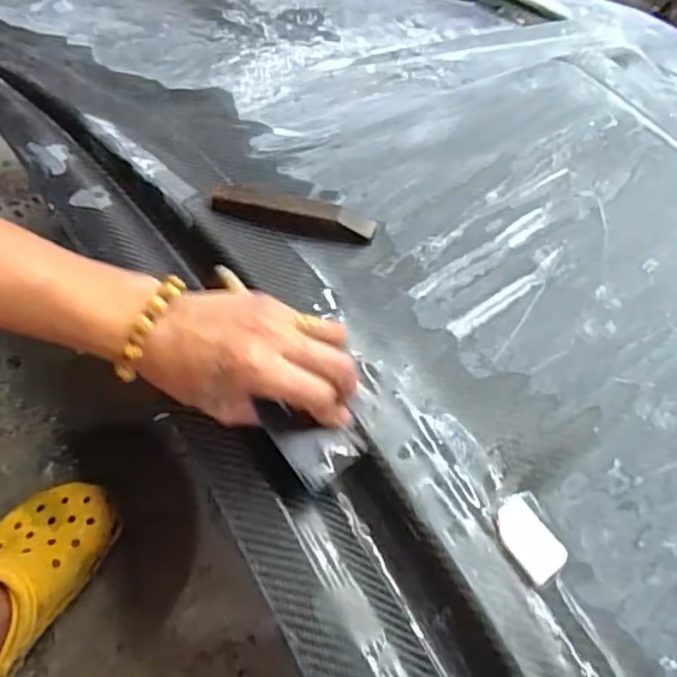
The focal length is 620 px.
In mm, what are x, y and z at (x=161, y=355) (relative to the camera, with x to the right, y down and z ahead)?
(-104, 9, 377)

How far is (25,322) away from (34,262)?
0.035m

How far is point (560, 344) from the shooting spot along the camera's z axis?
0.455 metres

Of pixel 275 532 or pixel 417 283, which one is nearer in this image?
pixel 275 532

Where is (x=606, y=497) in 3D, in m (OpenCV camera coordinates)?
(0.174, 0.102, 0.407)

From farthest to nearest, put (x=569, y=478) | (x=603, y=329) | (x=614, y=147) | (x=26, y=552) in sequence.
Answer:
(x=26, y=552) > (x=614, y=147) > (x=603, y=329) > (x=569, y=478)

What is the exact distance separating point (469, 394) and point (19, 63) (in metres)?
0.569

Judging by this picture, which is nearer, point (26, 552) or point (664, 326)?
point (664, 326)

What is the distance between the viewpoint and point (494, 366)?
1.488ft

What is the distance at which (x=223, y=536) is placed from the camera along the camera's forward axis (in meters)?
0.701

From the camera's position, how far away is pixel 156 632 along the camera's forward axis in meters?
0.654

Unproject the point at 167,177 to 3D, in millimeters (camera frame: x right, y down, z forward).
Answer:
(-150, -143, 547)

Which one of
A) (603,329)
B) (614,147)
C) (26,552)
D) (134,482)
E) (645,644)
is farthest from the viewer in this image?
(134,482)

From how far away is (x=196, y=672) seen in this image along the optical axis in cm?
64.1

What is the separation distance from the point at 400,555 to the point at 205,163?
376 mm

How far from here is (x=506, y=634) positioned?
14.38 inches

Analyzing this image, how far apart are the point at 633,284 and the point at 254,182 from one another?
33.0cm

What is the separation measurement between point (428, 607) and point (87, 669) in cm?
40.1

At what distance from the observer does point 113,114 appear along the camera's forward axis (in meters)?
0.595

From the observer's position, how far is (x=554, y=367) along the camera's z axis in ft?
1.471

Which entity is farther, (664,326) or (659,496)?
(664,326)

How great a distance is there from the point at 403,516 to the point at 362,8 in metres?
0.625

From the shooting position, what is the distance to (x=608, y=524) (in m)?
0.400
